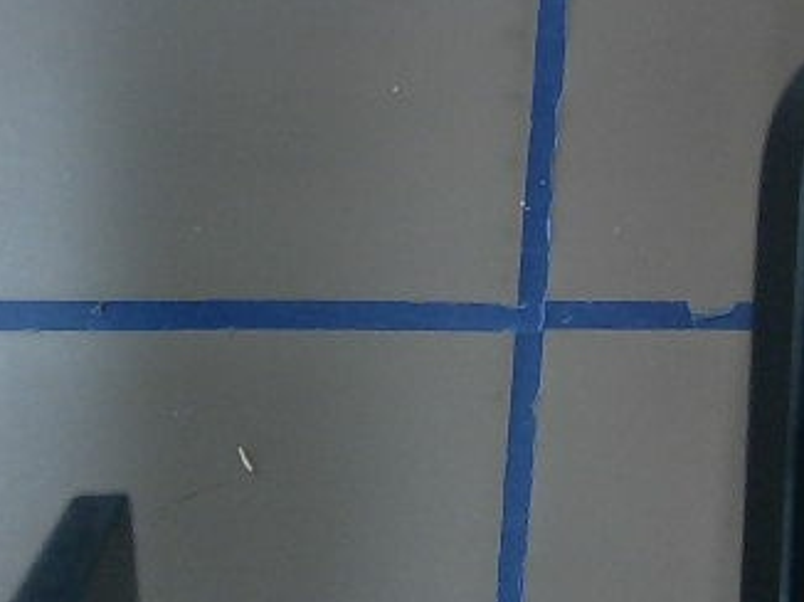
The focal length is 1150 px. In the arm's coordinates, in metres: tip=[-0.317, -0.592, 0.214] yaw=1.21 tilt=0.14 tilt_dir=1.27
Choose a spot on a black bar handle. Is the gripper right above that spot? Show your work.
Black bar handle: pixel (795, 398)
Going straight down, the gripper lands at: (353, 238)
Error right in the picture ≈ 0.034 m
Error up in the picture ≈ 0.024 m (as if seen from straight overhead; perspective puts the point's pixel below the landing spot)
Picture right, in the arm's axes = (cos(yaw), sin(yaw)) = (cos(1.21), sin(1.21)) = (0.353, 0.936)
Picture up, in the arm's axes = (-sin(yaw), cos(yaw)) = (-0.936, 0.353)
Move = error right × picture right + error up × picture up = 0.034 × (0.353, 0.936) + 0.024 × (-0.936, 0.353) = (-0.010, 0.040) m
New position = tip + move = (-0.317, -0.592) + (-0.010, 0.040) = (-0.327, -0.552) m
Length of the move = √((-0.010)² + 0.040²) = 0.041 m
Lined up (within 0.02 m)? 0.041 ≥ 0.02, so no
